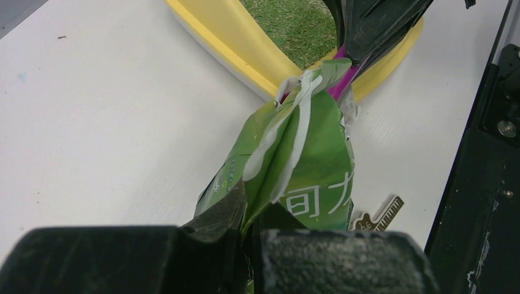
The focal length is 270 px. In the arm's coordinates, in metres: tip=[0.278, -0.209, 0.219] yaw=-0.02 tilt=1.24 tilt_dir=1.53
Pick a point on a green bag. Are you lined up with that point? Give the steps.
Green bag: pixel (289, 158)
Going straight down, the gripper lands at: (255, 179)
Gap right in the image ≈ 0.013 m
Gap up in the image ≈ -0.002 m
Image right, in the arm's axes = (cos(yaw), sin(yaw)) = (cos(-0.02), sin(-0.02)) = (1.000, -0.020)
Image up, in the arm's axes = (-sin(yaw), cos(yaw)) = (0.020, 1.000)
Move = gap right × image right + gap up × image up = 0.013 × (1.000, -0.020) + (-0.002) × (0.020, 1.000) = (0.013, -0.002) m
Goal = tip + move = (0.278, -0.209) + (0.013, -0.002) = (0.291, -0.211) m
Length of the move = √(0.013² + (-0.002)²) = 0.013 m
Lined up (within 0.02 m)? 0.013 < 0.02, so yes
